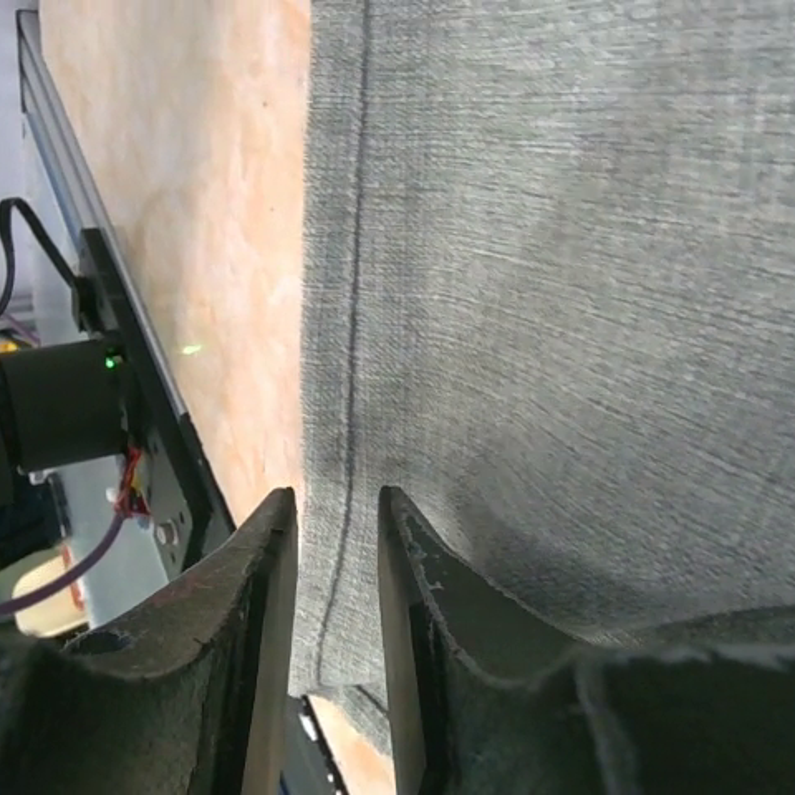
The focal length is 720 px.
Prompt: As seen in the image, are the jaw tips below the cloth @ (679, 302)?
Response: Yes.

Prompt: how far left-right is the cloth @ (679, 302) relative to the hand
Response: Right: 4.7 cm.

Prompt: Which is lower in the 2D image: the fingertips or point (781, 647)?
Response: Point (781, 647).

